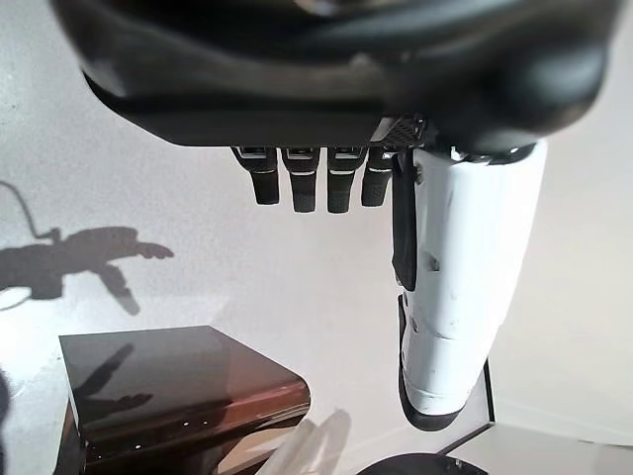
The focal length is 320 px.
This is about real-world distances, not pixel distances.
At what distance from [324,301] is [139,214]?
0.590 metres

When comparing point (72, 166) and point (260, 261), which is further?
point (260, 261)

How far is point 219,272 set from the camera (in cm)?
82.0

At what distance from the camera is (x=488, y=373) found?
5.501 ft

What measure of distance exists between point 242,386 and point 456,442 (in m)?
1.479

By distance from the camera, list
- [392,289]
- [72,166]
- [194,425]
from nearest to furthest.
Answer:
[194,425] < [72,166] < [392,289]

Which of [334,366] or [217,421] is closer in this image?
[217,421]

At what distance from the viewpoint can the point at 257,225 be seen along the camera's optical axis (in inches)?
35.69

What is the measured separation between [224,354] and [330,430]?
0.623m

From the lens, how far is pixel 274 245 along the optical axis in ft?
3.082

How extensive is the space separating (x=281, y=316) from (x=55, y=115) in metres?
0.685

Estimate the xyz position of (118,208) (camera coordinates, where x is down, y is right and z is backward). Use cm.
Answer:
(-5.7, -42.7, -68.6)

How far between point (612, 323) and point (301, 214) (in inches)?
51.24

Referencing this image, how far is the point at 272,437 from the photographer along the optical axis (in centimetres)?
45.9

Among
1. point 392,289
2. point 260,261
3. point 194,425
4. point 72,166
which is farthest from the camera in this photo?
point 392,289

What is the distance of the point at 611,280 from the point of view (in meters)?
1.240

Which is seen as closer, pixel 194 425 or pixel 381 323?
pixel 194 425

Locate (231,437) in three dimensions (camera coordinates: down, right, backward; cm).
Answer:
(25.5, -11.2, -41.1)

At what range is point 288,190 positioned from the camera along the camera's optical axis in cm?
99.2

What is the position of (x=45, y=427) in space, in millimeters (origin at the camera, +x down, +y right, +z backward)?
(344, -490, -581)

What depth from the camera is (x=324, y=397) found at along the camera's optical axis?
1.012 metres

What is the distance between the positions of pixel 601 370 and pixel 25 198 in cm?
193.0

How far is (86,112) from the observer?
0.663 meters
